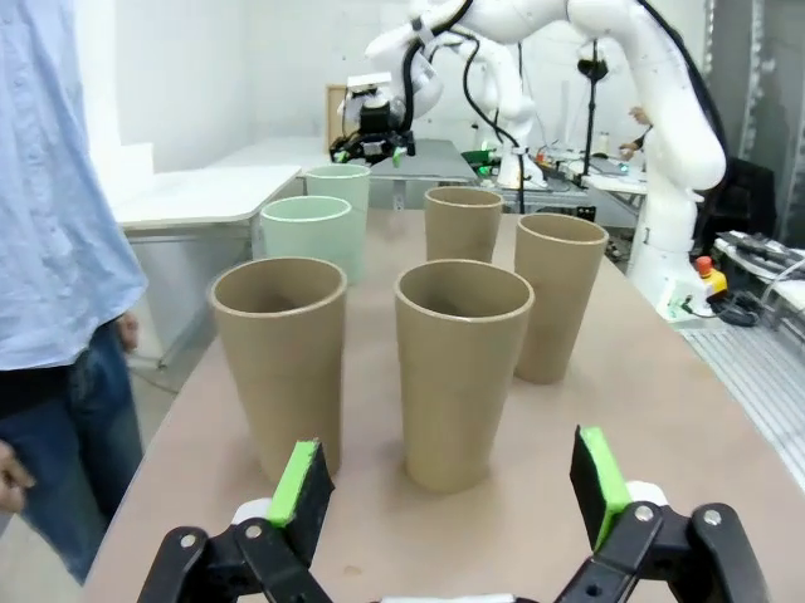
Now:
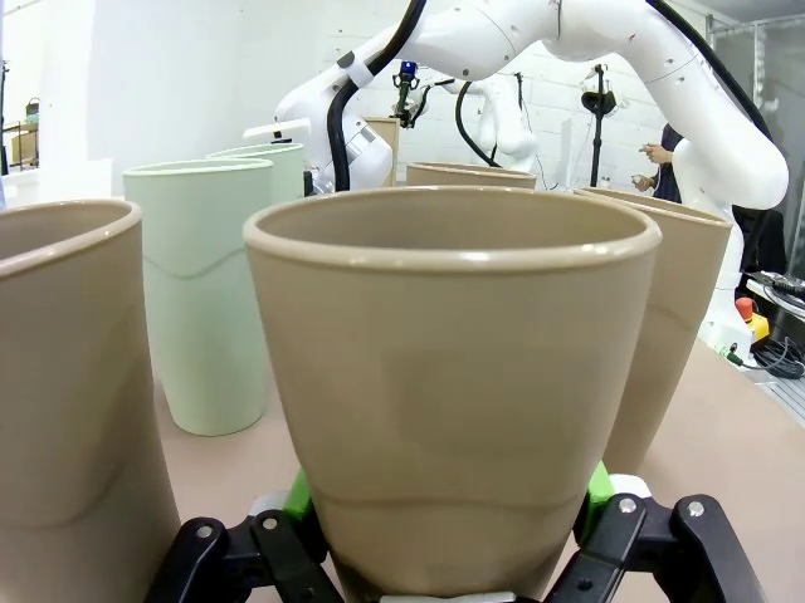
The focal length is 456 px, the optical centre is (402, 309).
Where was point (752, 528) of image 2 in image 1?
[634, 413]
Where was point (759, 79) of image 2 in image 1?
[757, 39]
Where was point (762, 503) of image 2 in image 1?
[646, 400]
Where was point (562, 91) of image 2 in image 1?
[563, 48]
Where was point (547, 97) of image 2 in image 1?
[548, 54]
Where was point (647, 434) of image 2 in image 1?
[563, 351]
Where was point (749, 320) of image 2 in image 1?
[707, 276]
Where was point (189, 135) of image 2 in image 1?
[207, 105]
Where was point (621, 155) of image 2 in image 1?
[621, 110]
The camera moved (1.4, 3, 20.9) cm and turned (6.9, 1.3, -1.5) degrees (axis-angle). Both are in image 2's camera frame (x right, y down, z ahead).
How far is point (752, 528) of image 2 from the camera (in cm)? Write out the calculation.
Same point in image 1: (634, 413)
Lens distortion: too large to triangulate
Depth by eye ≈ 18.6 cm
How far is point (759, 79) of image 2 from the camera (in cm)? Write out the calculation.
Same point in image 1: (757, 39)
Lens distortion: too large to triangulate
Depth by eye ≈ 248.5 cm
